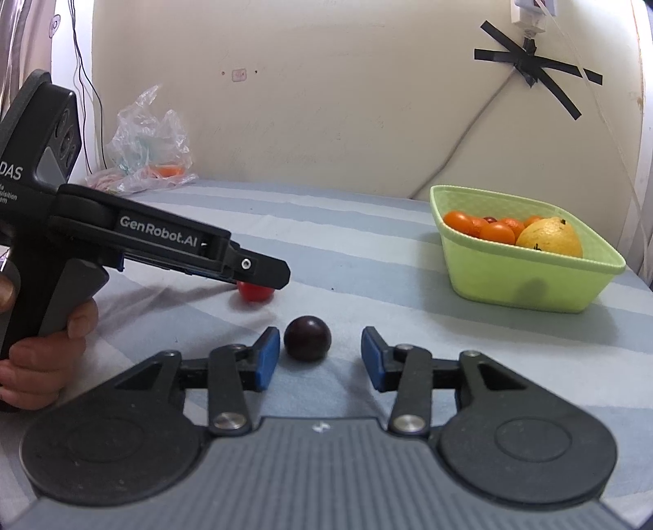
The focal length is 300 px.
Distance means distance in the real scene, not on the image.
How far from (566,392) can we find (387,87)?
1.470ft

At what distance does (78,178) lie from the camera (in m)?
0.675

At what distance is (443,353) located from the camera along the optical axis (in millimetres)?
161

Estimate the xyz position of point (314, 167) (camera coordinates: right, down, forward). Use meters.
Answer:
(-0.010, -0.169, 0.509)

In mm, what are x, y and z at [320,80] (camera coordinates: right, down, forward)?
(0, -301, 432)

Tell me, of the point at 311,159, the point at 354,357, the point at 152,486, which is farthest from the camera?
the point at 311,159

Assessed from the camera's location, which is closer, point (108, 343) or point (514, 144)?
point (108, 343)

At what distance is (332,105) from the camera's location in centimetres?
44.7

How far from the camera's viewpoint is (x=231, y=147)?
1.791 ft

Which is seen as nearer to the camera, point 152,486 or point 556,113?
point 152,486

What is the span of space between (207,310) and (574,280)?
0.259 metres

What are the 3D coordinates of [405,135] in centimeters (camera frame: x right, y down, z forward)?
(13.1, -20.1, 43.0)

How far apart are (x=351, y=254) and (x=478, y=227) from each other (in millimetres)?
117

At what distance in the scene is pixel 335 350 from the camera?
167 millimetres

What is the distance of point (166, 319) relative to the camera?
0.188 metres

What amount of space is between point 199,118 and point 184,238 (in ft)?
1.804

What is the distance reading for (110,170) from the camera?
0.550m

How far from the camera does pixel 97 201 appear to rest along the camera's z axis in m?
0.089

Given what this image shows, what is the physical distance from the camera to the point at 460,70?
34.8 centimetres

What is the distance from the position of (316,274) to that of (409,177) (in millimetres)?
300

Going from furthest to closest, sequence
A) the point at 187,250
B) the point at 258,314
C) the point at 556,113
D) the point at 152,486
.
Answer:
the point at 556,113 → the point at 258,314 → the point at 187,250 → the point at 152,486

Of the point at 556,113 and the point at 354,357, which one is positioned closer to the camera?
the point at 354,357

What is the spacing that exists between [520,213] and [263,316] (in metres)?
0.292
